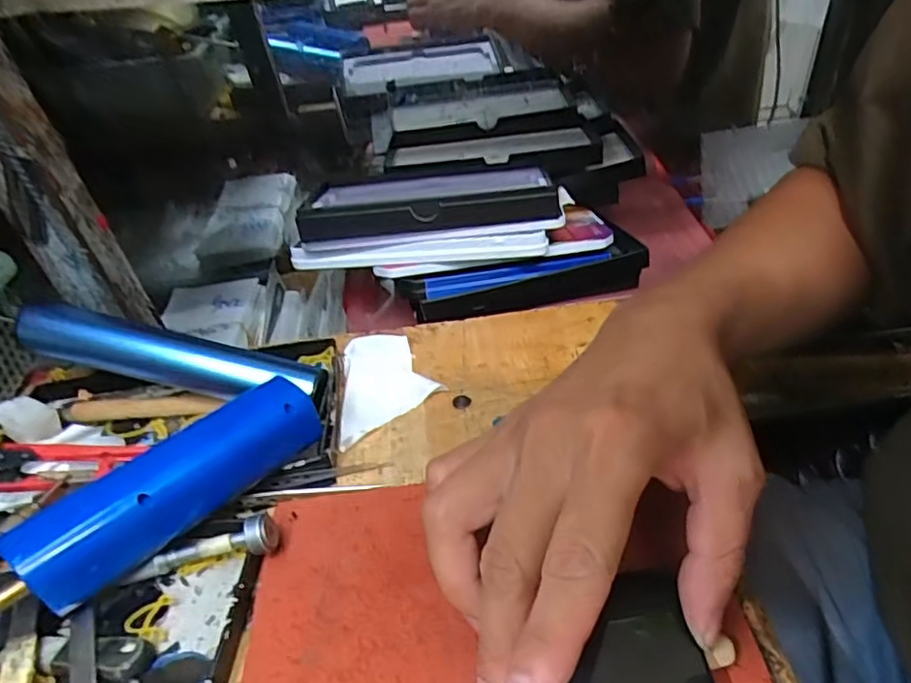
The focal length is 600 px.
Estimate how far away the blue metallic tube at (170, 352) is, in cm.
32.7
